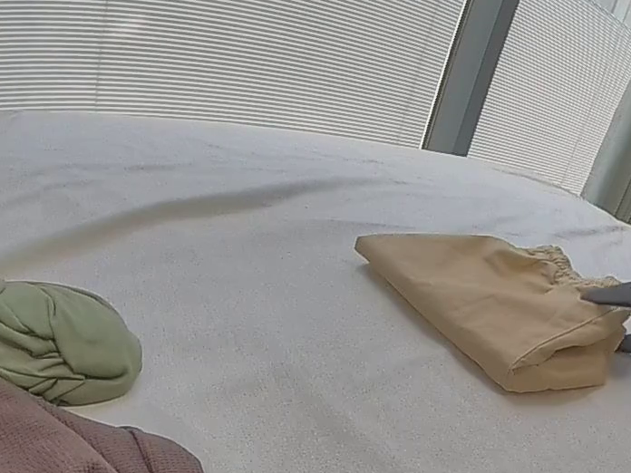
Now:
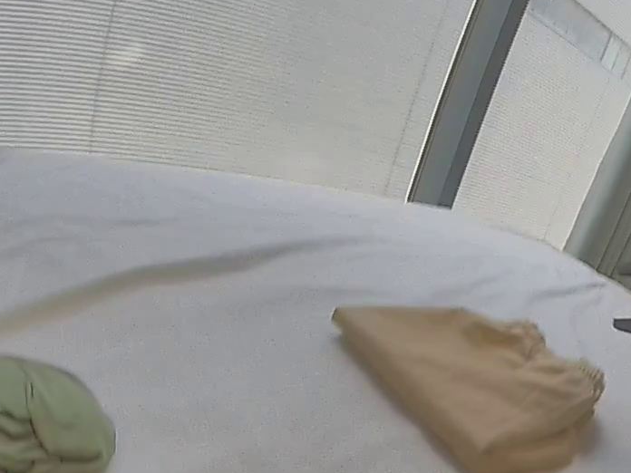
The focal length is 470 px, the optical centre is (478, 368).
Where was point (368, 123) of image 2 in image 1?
[378, 77]
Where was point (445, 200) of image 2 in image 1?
[459, 150]
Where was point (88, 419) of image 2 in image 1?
[113, 335]
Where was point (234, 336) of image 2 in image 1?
[258, 266]
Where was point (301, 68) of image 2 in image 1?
[308, 23]
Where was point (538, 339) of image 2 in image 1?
[564, 263]
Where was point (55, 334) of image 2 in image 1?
[76, 267]
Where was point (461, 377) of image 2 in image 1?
[491, 298]
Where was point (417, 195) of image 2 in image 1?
[431, 145]
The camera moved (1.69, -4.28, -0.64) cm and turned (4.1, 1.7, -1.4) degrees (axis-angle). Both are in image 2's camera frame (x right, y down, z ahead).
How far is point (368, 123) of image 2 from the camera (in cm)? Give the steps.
In image 1: (378, 77)
Lens distortion: too large to triangulate
Depth ≈ 132.0 cm
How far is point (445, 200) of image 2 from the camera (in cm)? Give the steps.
In image 1: (459, 150)
Lens distortion: too large to triangulate
Depth ≈ 151.0 cm
